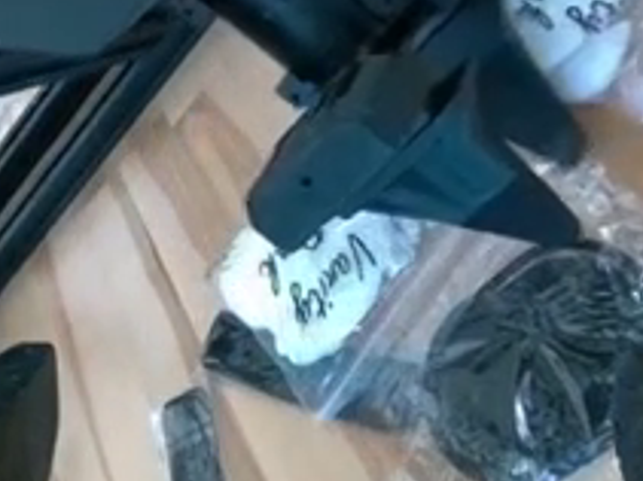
What is the depth value of the point at column 239, row 141?
The depth is 0.501 m.
Work out how far the point at column 163, row 275 is from the point at column 428, row 406.
Roughly 0.185 m.
Work out how far the point at column 163, row 275 is from the camera's viewpoint.
I'd say 0.508 m.
Of the point at column 47, row 391 and the point at column 181, row 144, which sits deeper in the scene?
Farther: the point at column 181, row 144
Say the depth of the point at column 550, row 165.
0.375 m, roughly.
How far into the scene is the point at column 428, row 406, counting from the camera?
0.376 m from the camera.
Find the distance between the point at column 13, row 409 and the camera.
It's 0.089 m away.
